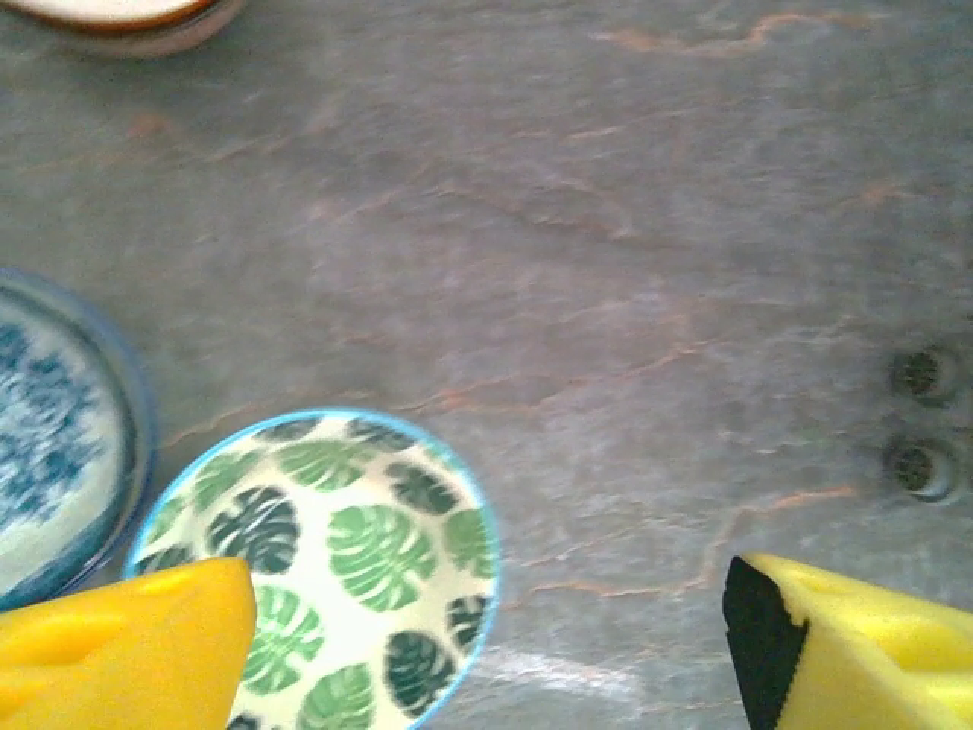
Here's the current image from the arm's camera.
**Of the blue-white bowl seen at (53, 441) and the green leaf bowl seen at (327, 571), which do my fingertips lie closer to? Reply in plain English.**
It's the green leaf bowl that's closer.

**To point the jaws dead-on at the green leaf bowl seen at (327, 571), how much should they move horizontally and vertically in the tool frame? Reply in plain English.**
Go 6.5 cm left and 10.8 cm down.

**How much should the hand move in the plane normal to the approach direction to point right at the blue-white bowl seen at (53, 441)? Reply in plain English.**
Shift 16.8 cm left and 5.5 cm down.

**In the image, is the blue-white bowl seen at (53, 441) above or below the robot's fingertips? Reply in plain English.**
In the image, the blue-white bowl seen at (53, 441) is above the robot's fingertips.

